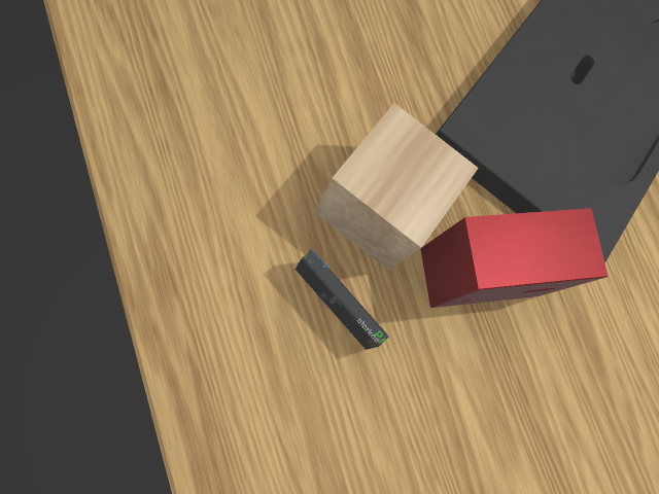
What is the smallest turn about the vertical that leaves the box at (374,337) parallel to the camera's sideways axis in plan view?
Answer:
48°.
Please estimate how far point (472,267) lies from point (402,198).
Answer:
4.1 cm.
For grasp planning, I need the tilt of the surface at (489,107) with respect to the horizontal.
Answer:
0°.
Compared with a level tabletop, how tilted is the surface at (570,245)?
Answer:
0°.
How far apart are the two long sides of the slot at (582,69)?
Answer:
0.8 cm.
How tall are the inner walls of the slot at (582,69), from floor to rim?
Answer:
1.2 cm.
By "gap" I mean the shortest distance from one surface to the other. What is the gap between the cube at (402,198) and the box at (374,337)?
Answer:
2.3 cm.
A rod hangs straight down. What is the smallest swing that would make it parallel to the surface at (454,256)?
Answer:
0°.
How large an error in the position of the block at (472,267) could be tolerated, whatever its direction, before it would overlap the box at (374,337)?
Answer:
3.4 cm.
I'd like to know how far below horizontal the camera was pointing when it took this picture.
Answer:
72°.
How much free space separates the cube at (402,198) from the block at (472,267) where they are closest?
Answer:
0.6 cm.
